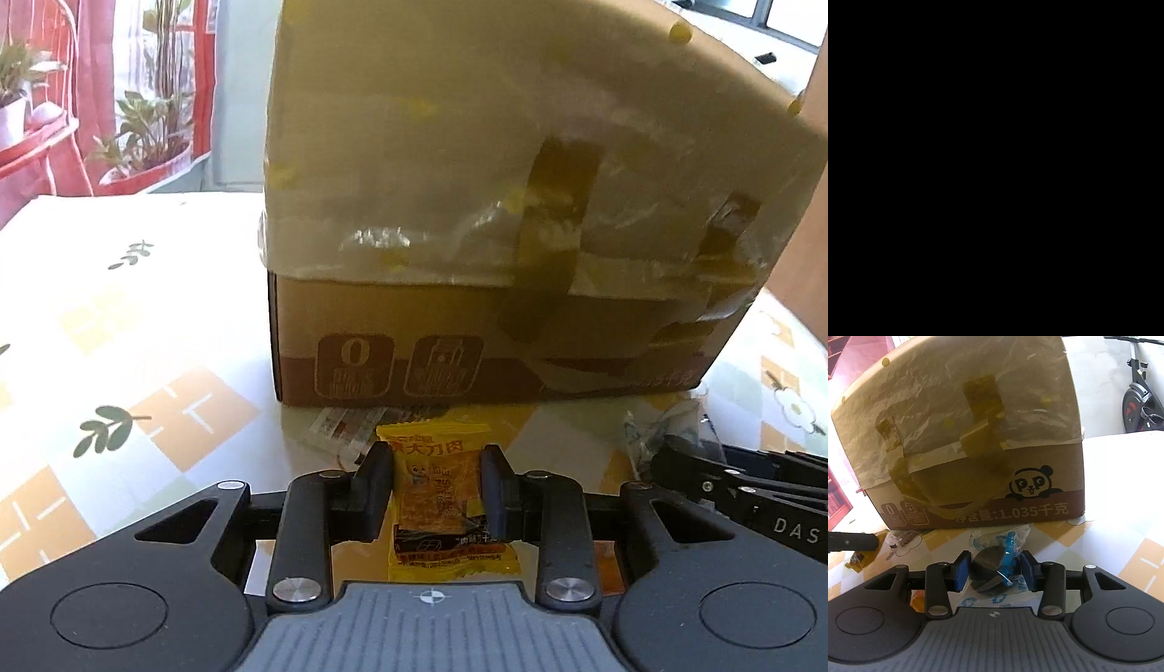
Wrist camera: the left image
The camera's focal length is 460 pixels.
range to the yellow packet @ (x=442, y=507): 5.4 in.
point (x=686, y=100) vs point (x=688, y=212) farther: Point (x=688, y=212).
point (x=647, y=118) vs point (x=665, y=665) depth delta: 4.4 in.
